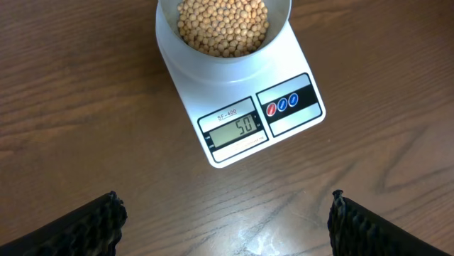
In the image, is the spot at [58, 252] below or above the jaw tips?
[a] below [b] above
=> [a] below
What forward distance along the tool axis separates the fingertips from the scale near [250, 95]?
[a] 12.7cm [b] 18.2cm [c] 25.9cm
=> [b] 18.2cm
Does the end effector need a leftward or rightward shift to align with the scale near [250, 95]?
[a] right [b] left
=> [a] right
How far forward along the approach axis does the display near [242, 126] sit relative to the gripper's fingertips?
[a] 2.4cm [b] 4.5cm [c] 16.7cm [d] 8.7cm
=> [c] 16.7cm
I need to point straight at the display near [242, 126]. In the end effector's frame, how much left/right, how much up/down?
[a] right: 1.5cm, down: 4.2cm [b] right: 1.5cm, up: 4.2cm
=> [a] right: 1.5cm, down: 4.2cm
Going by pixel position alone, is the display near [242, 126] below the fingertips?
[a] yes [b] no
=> [b] no
